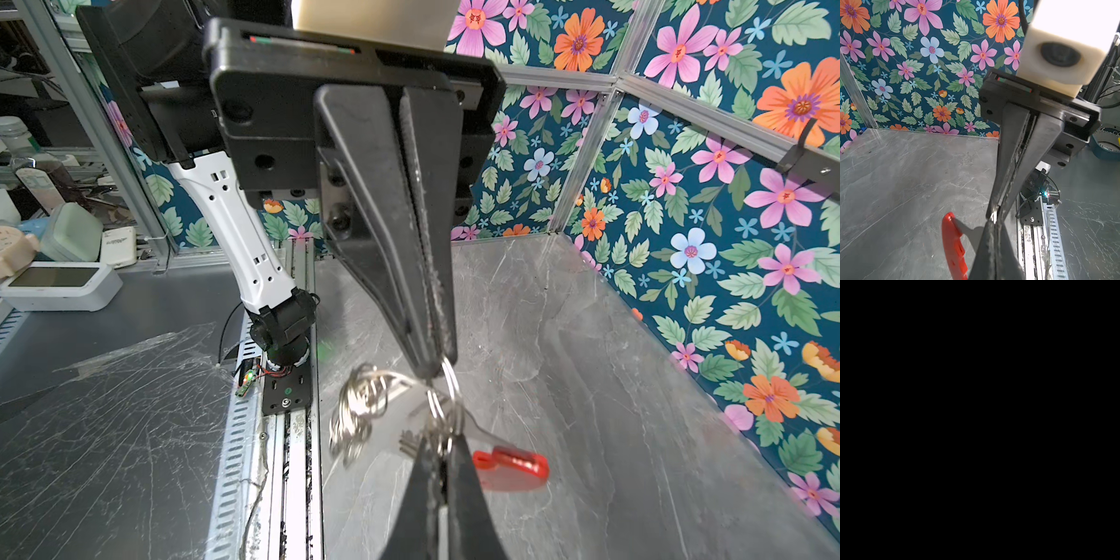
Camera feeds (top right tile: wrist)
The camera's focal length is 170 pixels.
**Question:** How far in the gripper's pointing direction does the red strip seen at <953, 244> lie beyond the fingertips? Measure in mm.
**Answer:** 26mm

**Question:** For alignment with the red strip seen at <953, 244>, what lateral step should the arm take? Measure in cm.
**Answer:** Left: 3.5cm

